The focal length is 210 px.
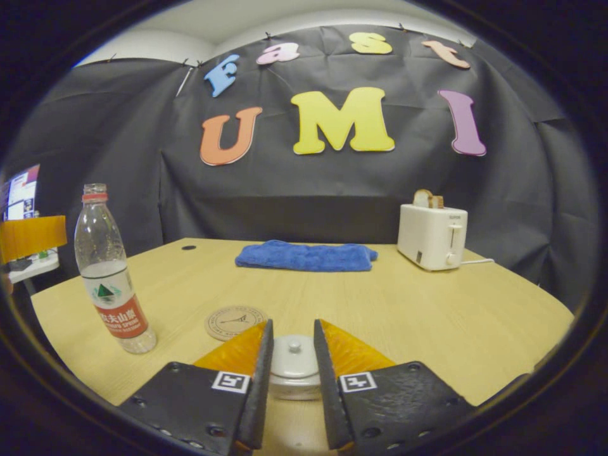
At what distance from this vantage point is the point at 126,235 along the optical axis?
2.384ft

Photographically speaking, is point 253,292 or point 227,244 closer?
point 253,292

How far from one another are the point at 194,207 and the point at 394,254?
87.9 centimetres

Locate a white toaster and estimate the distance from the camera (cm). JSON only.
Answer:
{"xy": [432, 237], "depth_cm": 43.1}

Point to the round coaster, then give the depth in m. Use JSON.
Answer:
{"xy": [234, 322], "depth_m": 0.261}

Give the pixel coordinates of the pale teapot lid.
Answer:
(294, 356)

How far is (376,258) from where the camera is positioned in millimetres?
574

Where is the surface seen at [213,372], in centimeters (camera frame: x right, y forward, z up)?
(-3.7, 6.0, -6.7)

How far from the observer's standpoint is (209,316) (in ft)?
0.89

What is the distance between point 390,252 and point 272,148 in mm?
614

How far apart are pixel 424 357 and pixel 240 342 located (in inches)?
8.59

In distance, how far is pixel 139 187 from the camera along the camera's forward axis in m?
0.74

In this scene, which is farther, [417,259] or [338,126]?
[338,126]

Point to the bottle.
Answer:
(109, 272)

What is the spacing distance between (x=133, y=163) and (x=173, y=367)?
1.07 m

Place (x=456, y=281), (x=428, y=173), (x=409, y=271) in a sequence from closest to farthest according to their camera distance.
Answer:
(x=456, y=281)
(x=409, y=271)
(x=428, y=173)

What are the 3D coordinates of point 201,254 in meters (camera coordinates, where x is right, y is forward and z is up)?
(-0.339, 0.632, -0.095)

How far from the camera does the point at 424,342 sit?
19.8cm

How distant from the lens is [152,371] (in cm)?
12.6

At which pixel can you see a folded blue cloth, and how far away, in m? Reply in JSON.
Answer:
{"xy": [306, 256], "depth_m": 0.560}

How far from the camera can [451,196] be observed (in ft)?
1.96

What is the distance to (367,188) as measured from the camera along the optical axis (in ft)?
2.26
